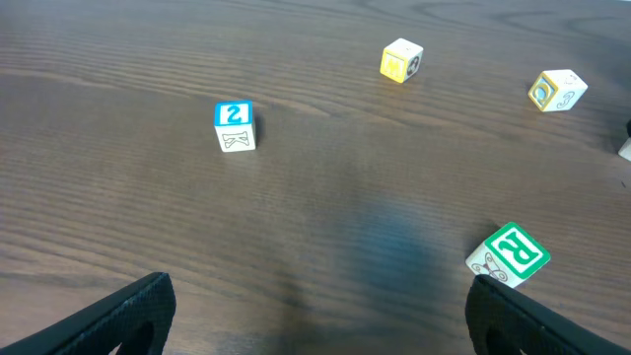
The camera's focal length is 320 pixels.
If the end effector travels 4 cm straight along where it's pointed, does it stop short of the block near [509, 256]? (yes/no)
yes
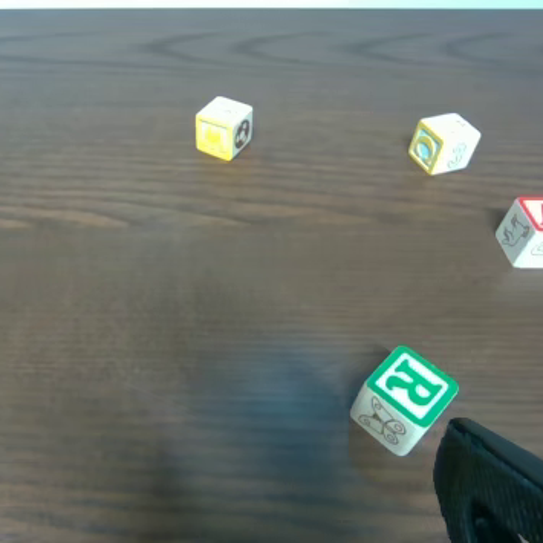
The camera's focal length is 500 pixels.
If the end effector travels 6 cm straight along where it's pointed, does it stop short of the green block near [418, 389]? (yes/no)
yes
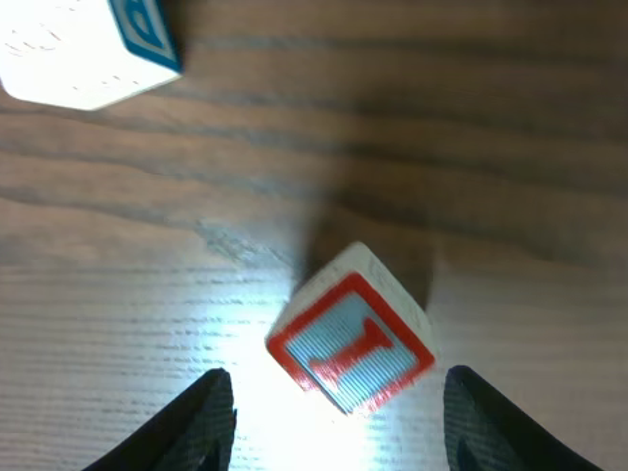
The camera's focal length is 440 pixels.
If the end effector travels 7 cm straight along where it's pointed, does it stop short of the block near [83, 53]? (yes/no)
no
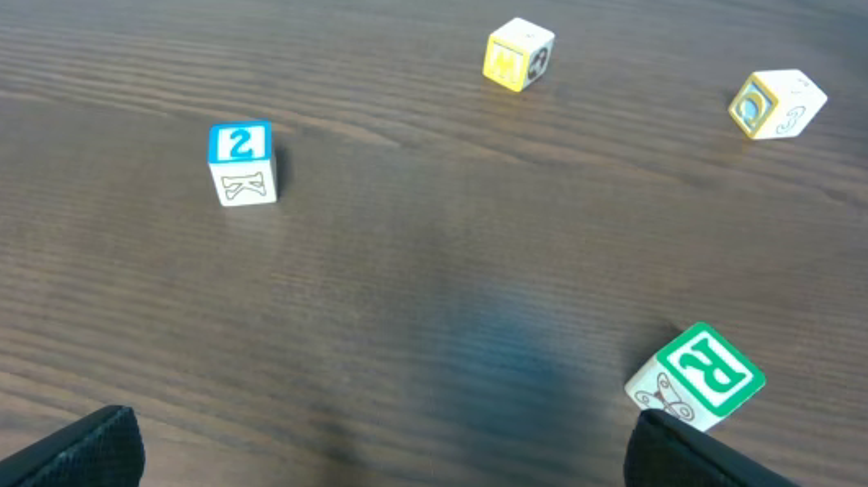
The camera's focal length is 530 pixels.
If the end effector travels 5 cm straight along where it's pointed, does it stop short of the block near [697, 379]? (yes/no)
yes
